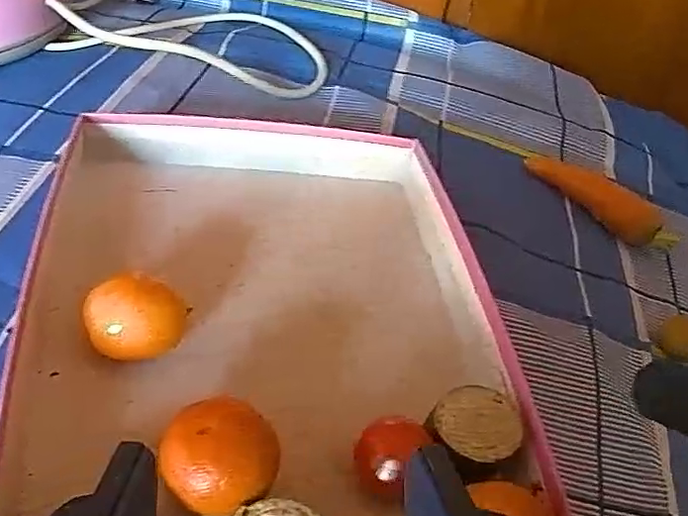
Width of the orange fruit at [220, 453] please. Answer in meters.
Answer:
0.036 meters
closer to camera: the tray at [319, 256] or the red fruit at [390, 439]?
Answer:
the red fruit
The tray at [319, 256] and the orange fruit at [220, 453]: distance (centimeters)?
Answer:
13.6 centimeters
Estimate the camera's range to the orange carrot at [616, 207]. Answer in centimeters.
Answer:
34.8 centimeters
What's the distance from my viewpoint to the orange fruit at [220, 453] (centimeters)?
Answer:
17.7 centimeters
